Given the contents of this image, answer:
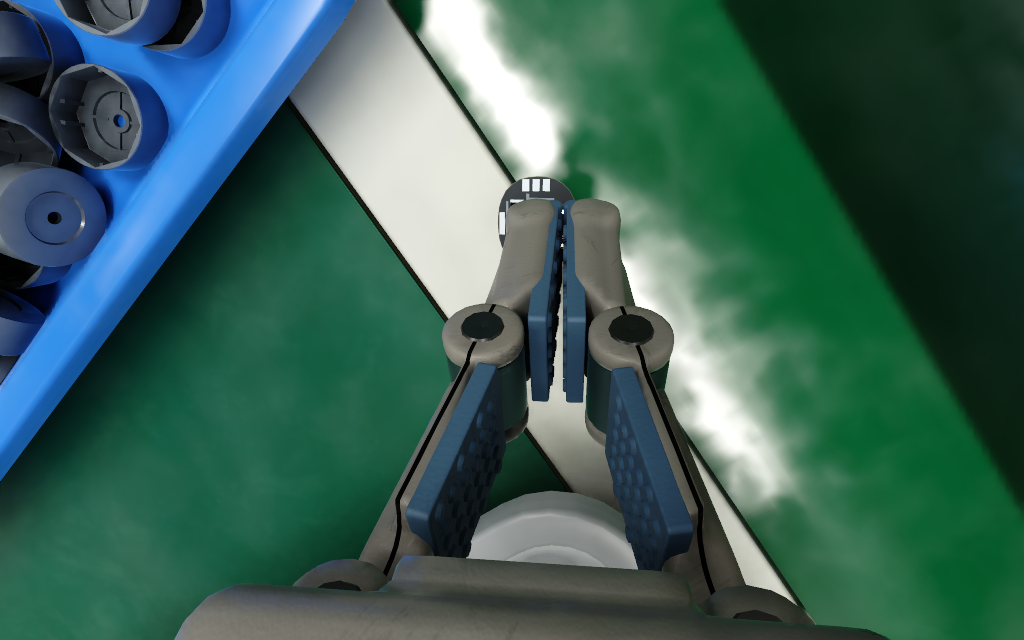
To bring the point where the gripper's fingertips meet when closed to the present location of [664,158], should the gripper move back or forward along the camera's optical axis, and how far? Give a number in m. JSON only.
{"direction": "forward", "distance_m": 0.058}

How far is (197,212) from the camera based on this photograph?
0.591 ft

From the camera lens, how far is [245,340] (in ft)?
0.735

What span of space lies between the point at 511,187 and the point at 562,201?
0.048 ft

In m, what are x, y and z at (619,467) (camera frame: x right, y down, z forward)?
(0.018, 0.025, 0.095)

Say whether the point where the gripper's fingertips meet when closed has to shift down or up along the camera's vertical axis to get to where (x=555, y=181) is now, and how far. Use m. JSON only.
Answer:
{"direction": "up", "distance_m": 0.027}

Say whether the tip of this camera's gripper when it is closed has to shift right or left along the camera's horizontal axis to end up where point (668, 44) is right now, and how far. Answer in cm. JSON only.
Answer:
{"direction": "right", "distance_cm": 3.9}

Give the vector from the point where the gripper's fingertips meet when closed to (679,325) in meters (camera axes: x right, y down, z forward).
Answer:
(0.049, 0.013, 0.070)

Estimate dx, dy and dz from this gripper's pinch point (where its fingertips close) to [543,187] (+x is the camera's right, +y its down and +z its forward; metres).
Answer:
(-0.003, -0.025, 0.020)

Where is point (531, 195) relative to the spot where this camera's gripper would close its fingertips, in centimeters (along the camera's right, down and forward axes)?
(-0.6, -2.3, 2.1)

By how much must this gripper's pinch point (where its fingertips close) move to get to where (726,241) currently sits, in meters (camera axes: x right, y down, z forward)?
(0.062, -0.016, 0.062)

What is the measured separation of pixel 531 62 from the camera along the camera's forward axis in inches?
7.52

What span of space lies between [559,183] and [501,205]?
0.056 feet

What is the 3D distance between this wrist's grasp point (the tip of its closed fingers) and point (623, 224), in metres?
0.073

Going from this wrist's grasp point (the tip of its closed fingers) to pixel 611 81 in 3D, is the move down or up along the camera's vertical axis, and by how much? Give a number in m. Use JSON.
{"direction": "up", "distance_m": 0.068}

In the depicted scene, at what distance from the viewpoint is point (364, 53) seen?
194 mm

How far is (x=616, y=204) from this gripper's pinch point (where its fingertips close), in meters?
0.074

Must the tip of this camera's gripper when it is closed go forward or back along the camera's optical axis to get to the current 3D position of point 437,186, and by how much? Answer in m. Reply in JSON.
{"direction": "forward", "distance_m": 0.066}

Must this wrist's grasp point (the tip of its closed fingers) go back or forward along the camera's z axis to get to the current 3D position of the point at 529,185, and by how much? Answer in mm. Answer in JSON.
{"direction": "forward", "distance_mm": 21}
